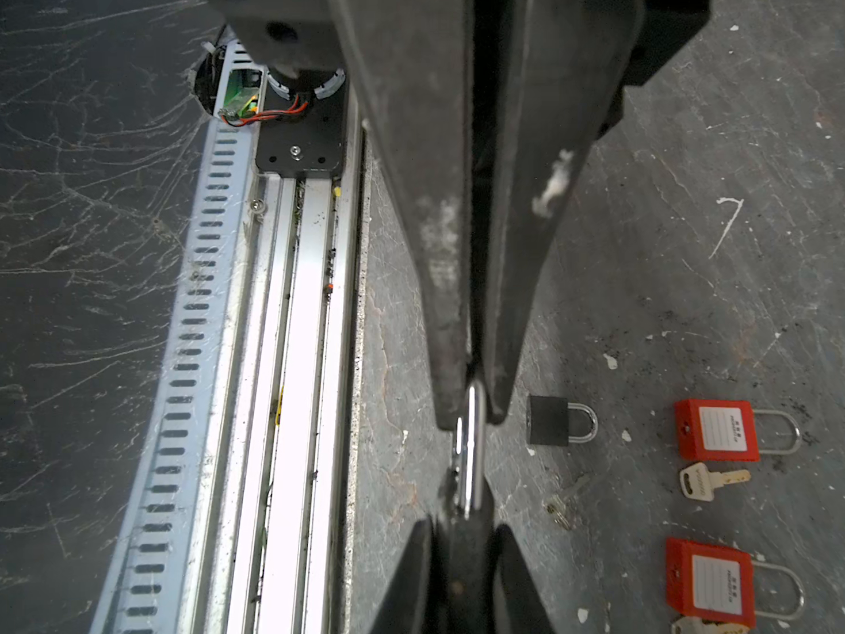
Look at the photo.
How far should you strafe to line up with the red padlocks @ column 716, row 429? Answer in inches. Positive means right.

7.1

how much to move the arm left or right and up or down so it lines up with the silver shackle @ column 471, row 452
Answer in inches. Positive means right and up.

(0.1, 1.1)

Would moving the gripper 2.4 inches in its pointing direction leave it still before the red padlocks @ column 716, row 429? Yes or no?

yes

